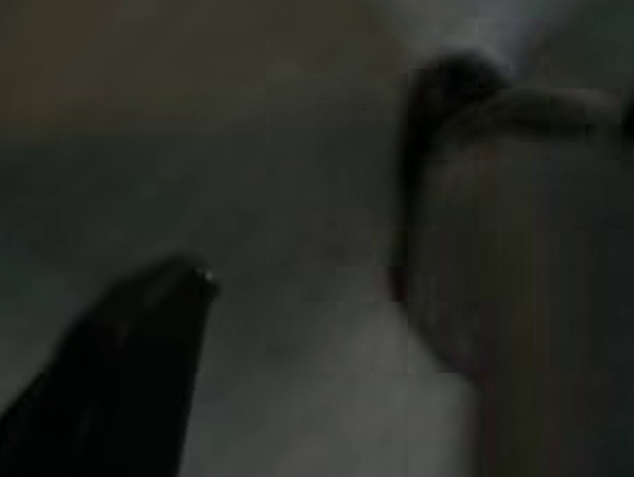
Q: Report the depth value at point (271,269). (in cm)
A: About 62.9 cm
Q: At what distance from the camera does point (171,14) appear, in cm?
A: About 58.1 cm
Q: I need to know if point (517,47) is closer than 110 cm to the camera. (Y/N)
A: Y
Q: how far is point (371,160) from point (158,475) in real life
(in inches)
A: About 20.5 in
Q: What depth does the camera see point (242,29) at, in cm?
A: About 58.2 cm
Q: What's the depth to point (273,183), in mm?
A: About 611 mm
